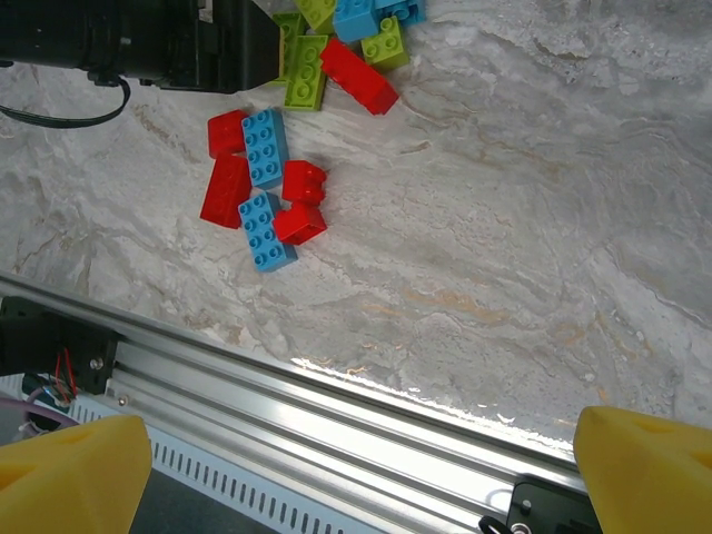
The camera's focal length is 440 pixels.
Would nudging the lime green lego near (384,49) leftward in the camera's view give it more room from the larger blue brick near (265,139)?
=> No
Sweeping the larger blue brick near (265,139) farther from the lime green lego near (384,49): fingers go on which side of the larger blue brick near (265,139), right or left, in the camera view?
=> Right
